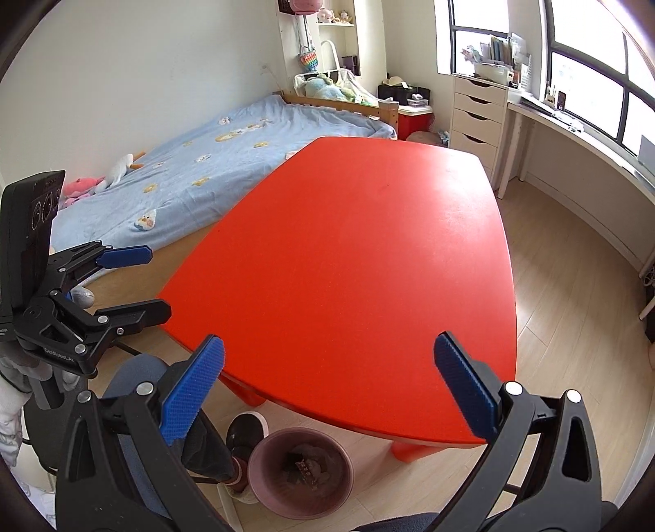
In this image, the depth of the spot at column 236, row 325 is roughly 30 cm.
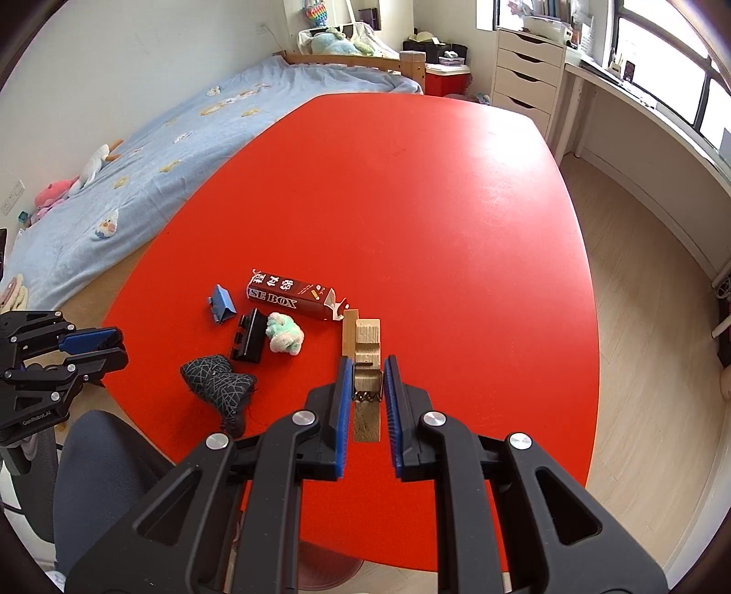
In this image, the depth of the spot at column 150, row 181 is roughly 50 cm.
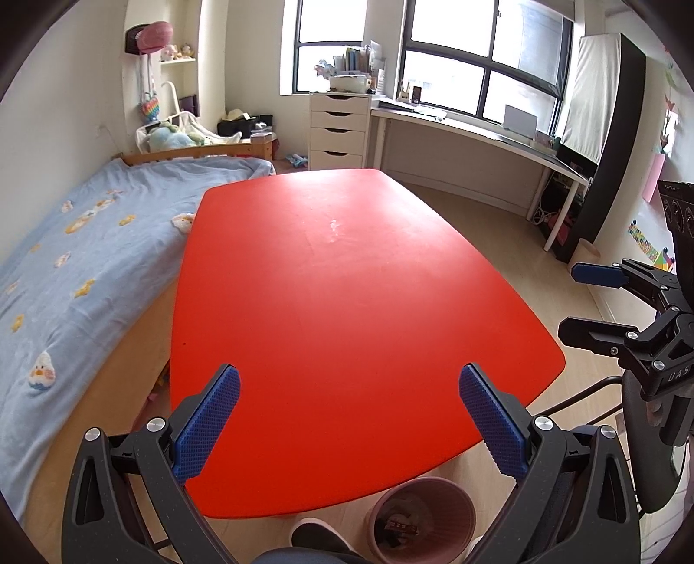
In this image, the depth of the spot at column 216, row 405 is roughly 9 cm.
